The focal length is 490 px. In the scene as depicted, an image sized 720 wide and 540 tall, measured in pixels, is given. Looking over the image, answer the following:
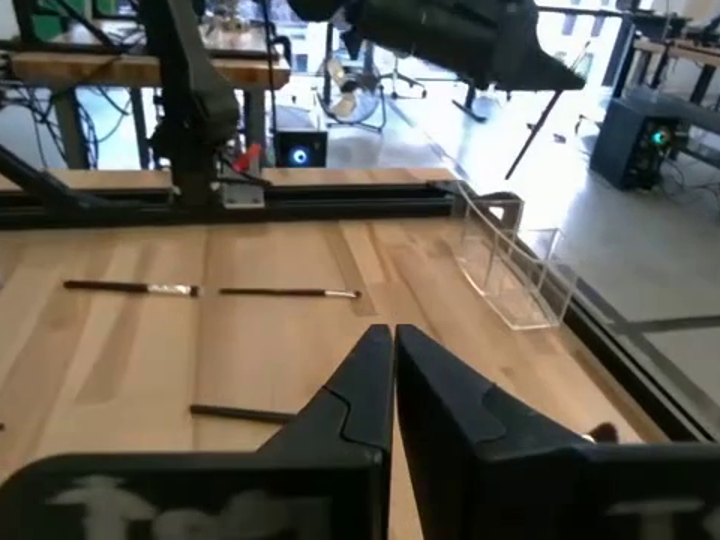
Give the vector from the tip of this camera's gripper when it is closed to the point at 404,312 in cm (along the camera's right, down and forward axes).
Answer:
(3.4, 2.4, 36.8)

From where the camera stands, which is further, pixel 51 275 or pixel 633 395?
pixel 51 275

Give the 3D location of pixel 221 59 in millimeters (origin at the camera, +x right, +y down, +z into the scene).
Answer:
(-430, -654, 1497)

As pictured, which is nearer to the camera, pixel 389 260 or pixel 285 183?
pixel 389 260

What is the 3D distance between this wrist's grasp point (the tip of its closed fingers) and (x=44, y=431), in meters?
0.33

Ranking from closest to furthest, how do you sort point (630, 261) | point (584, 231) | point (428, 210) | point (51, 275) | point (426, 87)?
point (51, 275) → point (428, 210) → point (630, 261) → point (584, 231) → point (426, 87)

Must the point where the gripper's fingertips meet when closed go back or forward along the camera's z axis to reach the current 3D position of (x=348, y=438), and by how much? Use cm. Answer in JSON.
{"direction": "back", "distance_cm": 4.9}

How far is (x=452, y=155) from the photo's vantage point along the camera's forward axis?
3.21m

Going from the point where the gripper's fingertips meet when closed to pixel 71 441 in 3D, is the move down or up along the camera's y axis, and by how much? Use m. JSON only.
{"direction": "down", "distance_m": 0.098}

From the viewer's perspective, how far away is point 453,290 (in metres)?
0.52

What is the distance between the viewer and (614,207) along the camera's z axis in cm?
286.9

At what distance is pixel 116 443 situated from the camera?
327 millimetres

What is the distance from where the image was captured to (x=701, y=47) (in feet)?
9.84

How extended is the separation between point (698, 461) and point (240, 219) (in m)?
0.60

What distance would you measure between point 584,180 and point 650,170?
15.14 inches

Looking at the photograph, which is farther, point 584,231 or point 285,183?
point 584,231

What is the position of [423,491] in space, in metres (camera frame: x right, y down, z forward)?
(0.011, 0.037, 0.083)

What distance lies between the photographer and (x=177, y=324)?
436mm

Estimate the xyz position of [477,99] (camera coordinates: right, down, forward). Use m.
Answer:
(1.116, -1.614, 4.612)

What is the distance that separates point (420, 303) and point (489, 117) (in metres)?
4.03

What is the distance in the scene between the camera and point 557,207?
2814mm

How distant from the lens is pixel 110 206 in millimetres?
565

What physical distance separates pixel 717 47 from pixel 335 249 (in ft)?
11.65

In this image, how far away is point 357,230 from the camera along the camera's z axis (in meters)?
0.61

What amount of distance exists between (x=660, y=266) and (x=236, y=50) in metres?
2.09

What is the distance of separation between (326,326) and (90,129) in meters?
1.44

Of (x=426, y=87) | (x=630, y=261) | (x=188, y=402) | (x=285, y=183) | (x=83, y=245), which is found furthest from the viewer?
(x=426, y=87)
